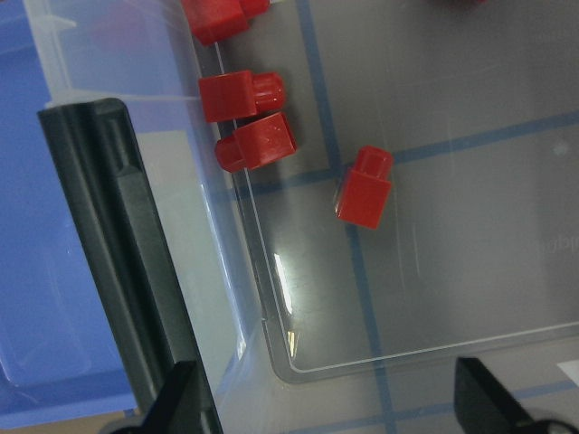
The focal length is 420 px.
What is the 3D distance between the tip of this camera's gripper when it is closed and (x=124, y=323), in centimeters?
8.7

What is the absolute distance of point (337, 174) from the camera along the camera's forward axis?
340 mm

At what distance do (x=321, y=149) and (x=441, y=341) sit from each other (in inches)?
7.82

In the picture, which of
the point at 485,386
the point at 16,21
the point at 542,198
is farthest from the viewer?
the point at 542,198

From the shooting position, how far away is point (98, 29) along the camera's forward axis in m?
0.19

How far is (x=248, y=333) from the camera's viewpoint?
34.3 cm

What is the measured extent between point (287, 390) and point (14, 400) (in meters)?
0.25

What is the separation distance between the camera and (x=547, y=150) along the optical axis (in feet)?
1.09

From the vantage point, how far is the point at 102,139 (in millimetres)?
167

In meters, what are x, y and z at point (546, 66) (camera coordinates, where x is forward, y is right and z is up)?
(0.317, 0.194, 0.116)

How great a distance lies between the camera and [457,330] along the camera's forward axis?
0.37m

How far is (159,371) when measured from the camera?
18.6 cm

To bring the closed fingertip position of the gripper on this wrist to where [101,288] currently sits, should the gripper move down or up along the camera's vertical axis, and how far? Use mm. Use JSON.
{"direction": "up", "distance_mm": 28}

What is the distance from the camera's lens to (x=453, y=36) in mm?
315

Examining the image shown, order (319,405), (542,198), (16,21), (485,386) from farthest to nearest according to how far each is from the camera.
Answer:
(319,405) → (542,198) → (16,21) → (485,386)

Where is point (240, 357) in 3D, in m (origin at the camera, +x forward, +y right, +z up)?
(0.321, -0.039, -0.106)

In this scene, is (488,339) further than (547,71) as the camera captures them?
Yes

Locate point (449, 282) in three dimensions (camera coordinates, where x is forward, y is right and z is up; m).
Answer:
(0.357, 0.134, -0.054)

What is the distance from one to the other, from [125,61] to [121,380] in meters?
0.28

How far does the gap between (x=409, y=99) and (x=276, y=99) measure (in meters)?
0.11

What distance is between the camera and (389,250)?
1.155 ft

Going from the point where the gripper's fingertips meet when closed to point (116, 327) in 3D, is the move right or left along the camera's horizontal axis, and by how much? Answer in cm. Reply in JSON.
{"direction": "left", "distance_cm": 8.8}

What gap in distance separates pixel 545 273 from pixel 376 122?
0.19m

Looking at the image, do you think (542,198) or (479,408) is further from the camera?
(542,198)

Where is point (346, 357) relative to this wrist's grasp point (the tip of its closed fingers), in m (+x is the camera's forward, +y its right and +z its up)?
(0.214, 0.036, -0.067)

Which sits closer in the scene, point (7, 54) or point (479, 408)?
point (479, 408)

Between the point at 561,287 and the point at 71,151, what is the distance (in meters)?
0.38
